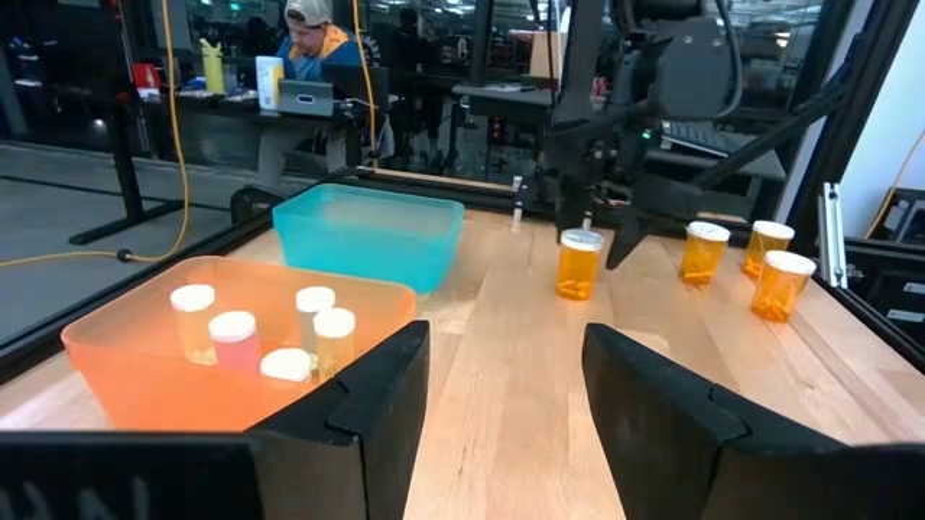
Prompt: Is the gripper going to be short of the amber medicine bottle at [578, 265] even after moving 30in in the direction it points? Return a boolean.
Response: false

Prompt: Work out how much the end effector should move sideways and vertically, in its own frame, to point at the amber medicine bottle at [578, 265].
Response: right 10.4cm / down 11.0cm

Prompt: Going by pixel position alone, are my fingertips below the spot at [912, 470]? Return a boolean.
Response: false

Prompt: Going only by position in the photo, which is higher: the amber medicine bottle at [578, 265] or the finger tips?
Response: the amber medicine bottle at [578, 265]

